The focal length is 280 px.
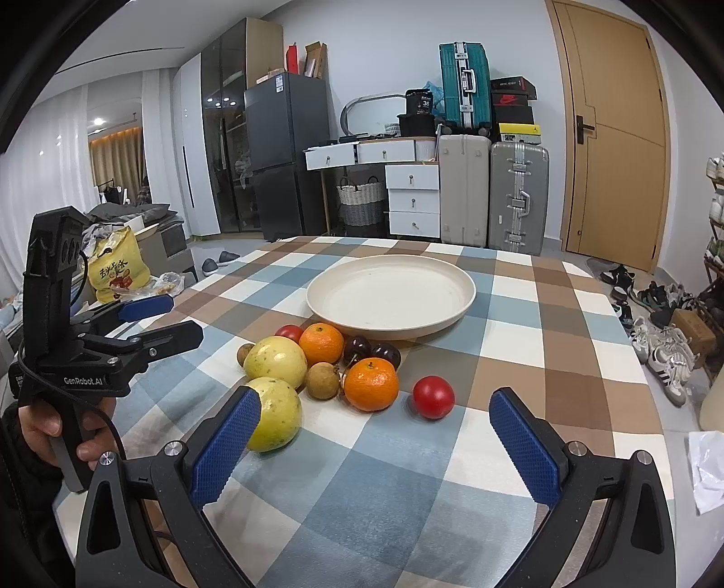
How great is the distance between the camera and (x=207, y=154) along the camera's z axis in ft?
8.246

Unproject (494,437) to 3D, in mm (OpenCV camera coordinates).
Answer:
(95, 99, 193)

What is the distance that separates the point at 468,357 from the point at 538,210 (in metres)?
1.820

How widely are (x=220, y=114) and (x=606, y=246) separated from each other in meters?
4.418

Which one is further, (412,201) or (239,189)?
(239,189)

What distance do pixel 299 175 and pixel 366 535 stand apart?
7.915 feet

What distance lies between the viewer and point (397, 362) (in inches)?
10.41

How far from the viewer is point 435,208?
1860 mm

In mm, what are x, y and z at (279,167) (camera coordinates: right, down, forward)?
(-841, -1275, 2085)

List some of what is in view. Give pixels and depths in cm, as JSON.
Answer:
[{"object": "cream plate", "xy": [391, 296], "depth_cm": 39.1}, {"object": "red tomato", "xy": [433, 397], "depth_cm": 21.1}, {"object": "brown longan", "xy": [322, 381], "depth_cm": 23.3}]

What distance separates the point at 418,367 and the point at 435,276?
193 mm

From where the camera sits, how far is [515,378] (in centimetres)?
24.4

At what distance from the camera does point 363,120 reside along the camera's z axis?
207.7 cm

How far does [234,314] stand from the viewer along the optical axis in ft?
1.287

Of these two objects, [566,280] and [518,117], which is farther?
[518,117]

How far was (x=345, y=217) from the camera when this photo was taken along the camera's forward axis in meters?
2.205

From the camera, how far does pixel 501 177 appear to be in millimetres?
1573

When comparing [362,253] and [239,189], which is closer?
[362,253]
